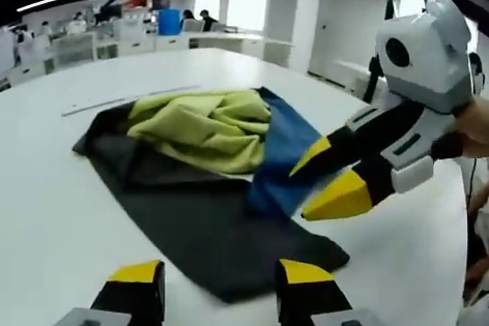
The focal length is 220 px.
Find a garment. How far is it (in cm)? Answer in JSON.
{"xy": [213, 130], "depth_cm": 21.5}
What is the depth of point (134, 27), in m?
1.779
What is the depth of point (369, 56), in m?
3.315
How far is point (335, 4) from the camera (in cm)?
335.6
